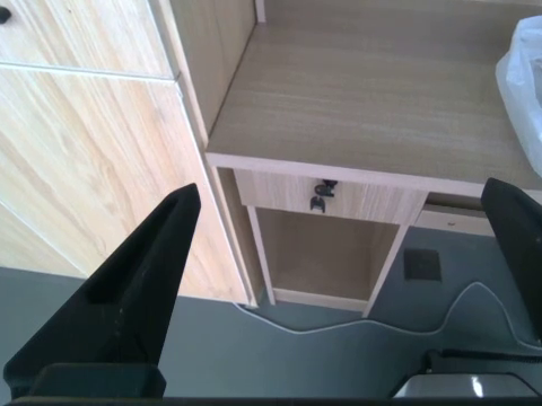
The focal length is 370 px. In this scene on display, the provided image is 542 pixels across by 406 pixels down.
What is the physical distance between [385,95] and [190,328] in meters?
0.846

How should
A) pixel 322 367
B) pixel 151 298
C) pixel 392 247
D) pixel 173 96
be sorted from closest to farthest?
pixel 151 298
pixel 173 96
pixel 392 247
pixel 322 367

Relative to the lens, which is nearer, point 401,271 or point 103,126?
point 103,126

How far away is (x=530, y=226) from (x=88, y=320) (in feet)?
0.372

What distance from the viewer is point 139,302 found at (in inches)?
3.53

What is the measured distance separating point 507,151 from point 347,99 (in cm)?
23.8

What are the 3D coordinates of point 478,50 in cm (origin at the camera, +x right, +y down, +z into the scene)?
(36.2, -26.7, 62.3)

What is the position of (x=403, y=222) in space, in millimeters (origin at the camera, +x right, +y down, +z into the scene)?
(217, 33, 591)

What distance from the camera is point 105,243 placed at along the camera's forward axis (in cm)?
85.2

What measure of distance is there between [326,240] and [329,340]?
279 mm

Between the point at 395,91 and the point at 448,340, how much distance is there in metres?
0.769

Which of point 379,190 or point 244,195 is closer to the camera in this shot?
point 379,190

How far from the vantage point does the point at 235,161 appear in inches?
20.36

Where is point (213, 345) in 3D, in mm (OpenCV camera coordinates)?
(-157, 402, 1055)

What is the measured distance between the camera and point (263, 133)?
0.527 meters

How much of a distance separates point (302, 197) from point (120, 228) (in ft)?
1.336

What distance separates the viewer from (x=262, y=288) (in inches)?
41.61

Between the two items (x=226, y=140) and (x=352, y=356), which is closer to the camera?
(x=226, y=140)

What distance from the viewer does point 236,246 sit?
76.7 cm

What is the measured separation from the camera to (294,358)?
1.019 meters

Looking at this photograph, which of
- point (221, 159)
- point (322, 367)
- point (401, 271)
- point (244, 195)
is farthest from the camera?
point (401, 271)

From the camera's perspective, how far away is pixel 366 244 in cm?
104.9

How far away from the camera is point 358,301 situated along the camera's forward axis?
98.0 centimetres
